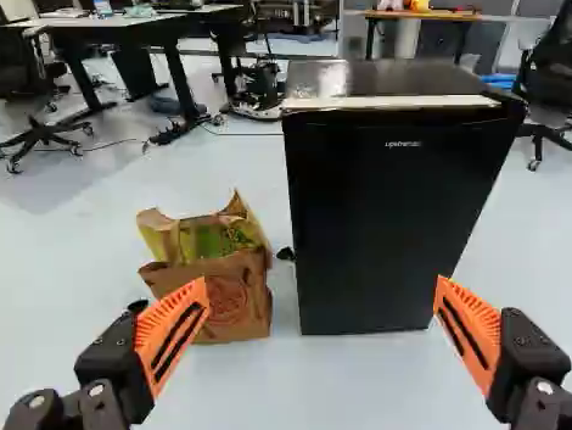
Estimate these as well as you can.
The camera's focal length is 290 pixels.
- I want to know how far the brown bag at (230, 292) is from the camera. [cm] Tell me briefly.
- Maybe 96.5 cm.
- I want to know how far the black fridge at (387, 223) is from the camera. [cm] Tell me briefly.
- Maybe 67.7 cm.
- I want to know how far the pale top strip at (392, 104) is from the camera. [cm] Tell me briefly.
- Maybe 54.7 cm.
- I want to know how far pixel (530, 302) is from the camera. [cm] Tell me briefly.
- Maybe 102.3 cm.
- I want to know how far pixel (122, 20) is from the camera. [cm] Tell me briefly.
- Maybe 178.1 cm.
- I want to know how far pixel (409, 177) is from the camera. [cm] Tell me briefly.
- Maybe 59.1 cm.
- How far off is pixel (18, 351) from whoever took this picture in cm? Tell me briefly.
- Looks like 109.5 cm.
